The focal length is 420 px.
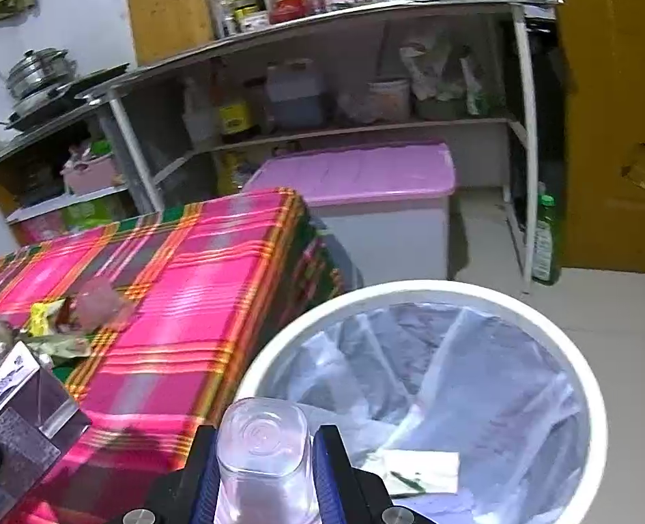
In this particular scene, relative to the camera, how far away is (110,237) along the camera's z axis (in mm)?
521

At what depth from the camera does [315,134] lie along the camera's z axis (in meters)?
1.206

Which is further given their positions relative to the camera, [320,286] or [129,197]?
[129,197]

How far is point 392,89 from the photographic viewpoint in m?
1.109

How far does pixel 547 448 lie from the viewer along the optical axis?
253 millimetres

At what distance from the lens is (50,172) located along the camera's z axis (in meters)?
1.268

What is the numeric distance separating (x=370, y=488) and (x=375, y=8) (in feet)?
2.904

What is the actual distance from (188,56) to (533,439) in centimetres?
99.4

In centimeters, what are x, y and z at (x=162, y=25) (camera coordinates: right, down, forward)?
(-50.0, -83.6, 119.9)

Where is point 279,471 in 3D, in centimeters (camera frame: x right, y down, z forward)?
(-1.1, 5.9, 10.8)

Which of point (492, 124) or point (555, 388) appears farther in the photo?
point (492, 124)

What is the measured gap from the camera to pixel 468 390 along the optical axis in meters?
0.338

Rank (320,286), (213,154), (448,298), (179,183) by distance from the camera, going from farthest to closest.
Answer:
(213,154) > (179,183) > (320,286) > (448,298)

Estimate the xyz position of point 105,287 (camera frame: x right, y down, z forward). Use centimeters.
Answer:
(-18.3, 1.7, 32.4)

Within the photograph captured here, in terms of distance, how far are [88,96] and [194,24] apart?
0.445 metres

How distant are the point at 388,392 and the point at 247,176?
1126 millimetres

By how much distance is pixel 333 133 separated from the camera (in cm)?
120.1

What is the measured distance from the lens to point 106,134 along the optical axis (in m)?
1.018

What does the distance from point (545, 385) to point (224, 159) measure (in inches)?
52.46

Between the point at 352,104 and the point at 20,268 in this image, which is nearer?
the point at 20,268

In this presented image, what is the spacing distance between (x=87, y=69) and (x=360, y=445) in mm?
1714

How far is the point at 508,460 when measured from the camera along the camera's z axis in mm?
295

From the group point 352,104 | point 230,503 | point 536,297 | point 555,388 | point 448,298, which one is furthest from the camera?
point 352,104
